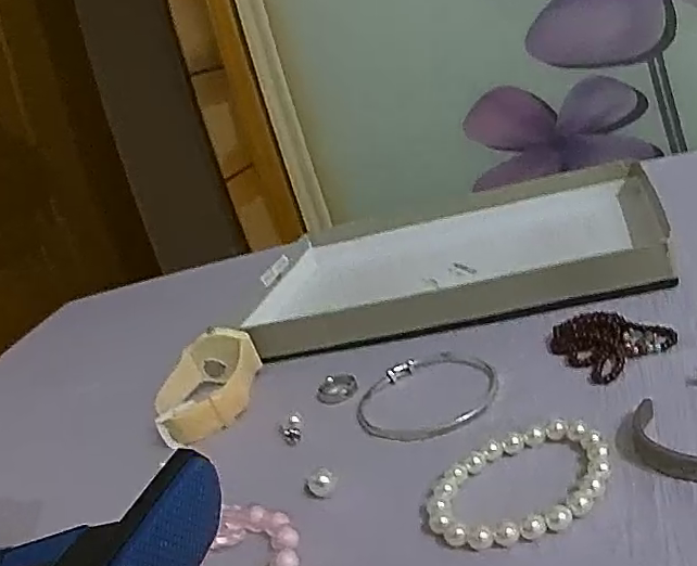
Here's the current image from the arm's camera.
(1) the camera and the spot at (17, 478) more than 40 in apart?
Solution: No.
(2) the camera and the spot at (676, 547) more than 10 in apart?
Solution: No.
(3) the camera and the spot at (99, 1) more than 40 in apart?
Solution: Yes.
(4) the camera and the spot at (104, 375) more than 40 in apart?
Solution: No.
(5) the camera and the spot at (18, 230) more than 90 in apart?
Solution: No.
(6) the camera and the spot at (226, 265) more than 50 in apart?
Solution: No.
